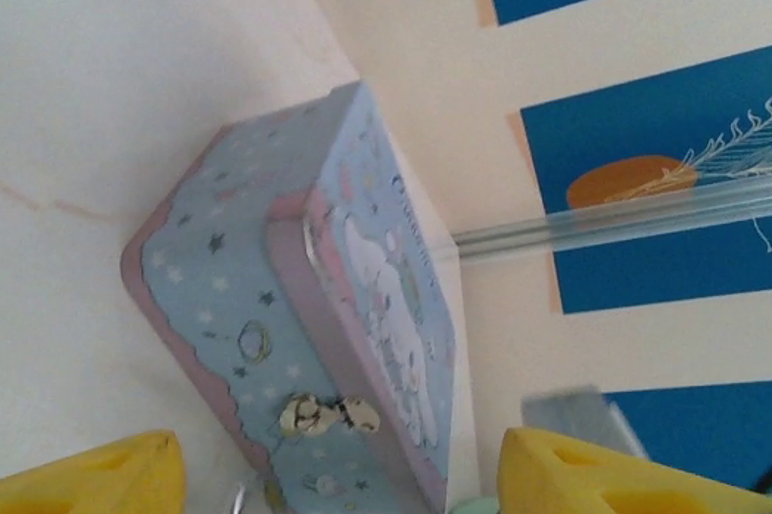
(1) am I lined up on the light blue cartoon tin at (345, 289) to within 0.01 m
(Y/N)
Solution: N
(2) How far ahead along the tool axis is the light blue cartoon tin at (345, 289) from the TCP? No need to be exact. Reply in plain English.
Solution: The light blue cartoon tin at (345, 289): 0.11 m.
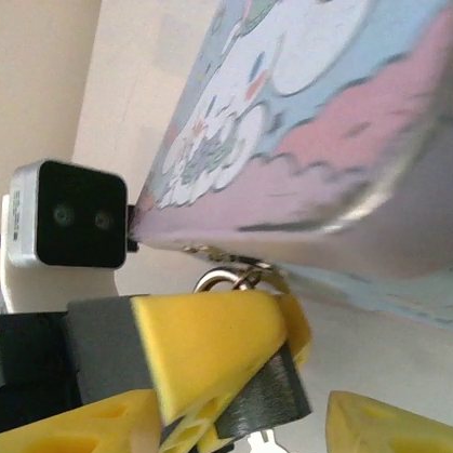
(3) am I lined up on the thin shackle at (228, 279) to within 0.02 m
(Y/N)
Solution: Y
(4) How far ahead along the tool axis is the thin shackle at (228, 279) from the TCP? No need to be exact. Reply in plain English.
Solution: The thin shackle at (228, 279): 0.04 m.
